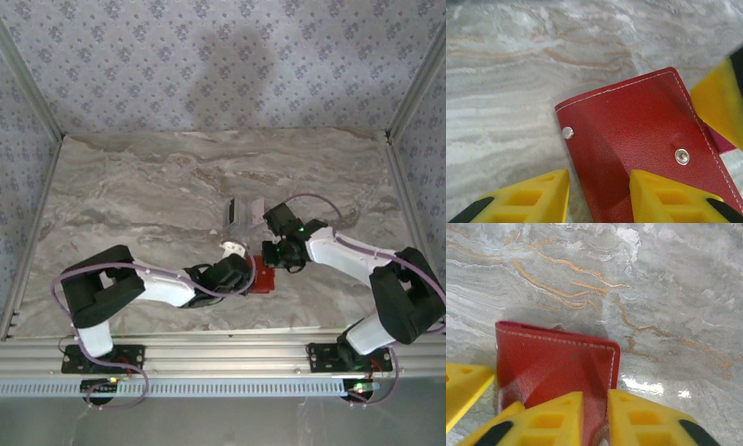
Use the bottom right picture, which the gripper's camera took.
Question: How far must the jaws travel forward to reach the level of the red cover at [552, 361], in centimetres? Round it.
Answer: 3 centimetres

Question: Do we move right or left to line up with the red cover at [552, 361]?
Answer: Left

